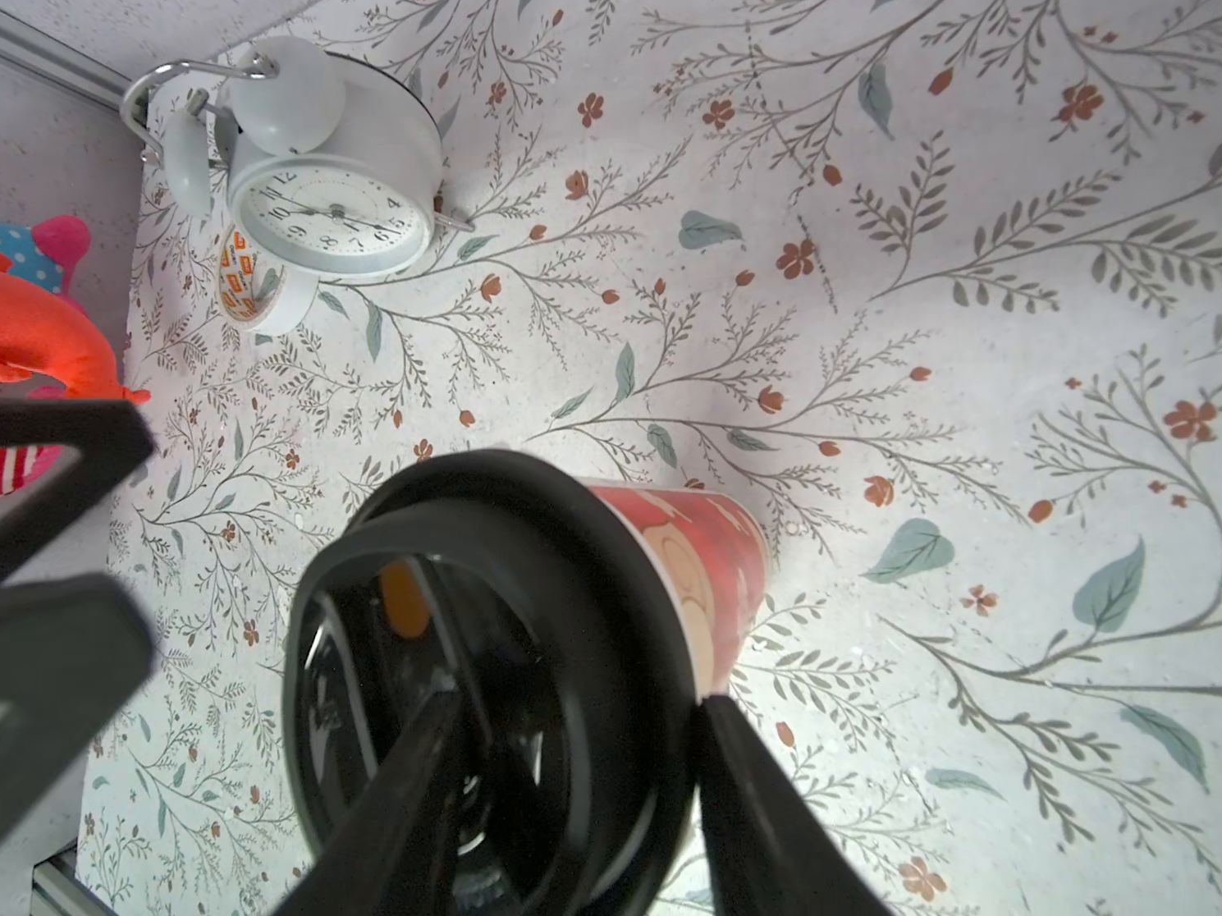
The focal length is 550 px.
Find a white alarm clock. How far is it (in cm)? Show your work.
Pixel: (327, 139)
Edges: (179, 203), (430, 116)
Size in pixels = √((430 − 179)² + (203 − 116)²) = 266 px
Physical size ≈ 13.1 cm
Depth = focal length × physical size ÷ size in pixels = 550 × 13.1 ÷ 266 = 27.1 cm
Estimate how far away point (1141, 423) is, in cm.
19.3
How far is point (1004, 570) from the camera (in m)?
0.21
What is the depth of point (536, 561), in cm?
9.1
